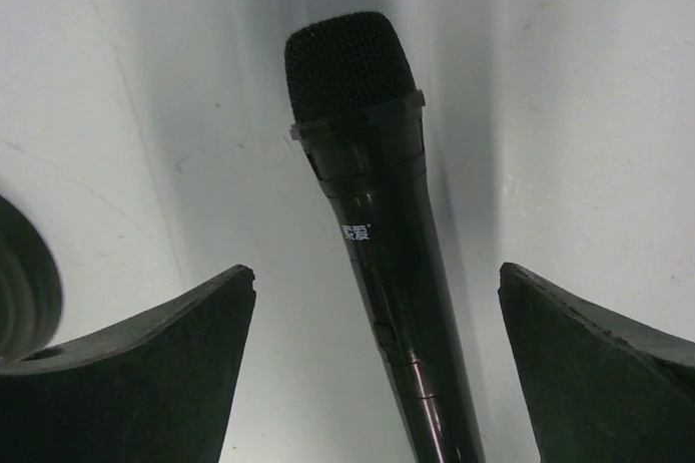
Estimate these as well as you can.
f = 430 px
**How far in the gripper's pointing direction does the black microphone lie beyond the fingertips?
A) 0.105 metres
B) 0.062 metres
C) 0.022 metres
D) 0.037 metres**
D)

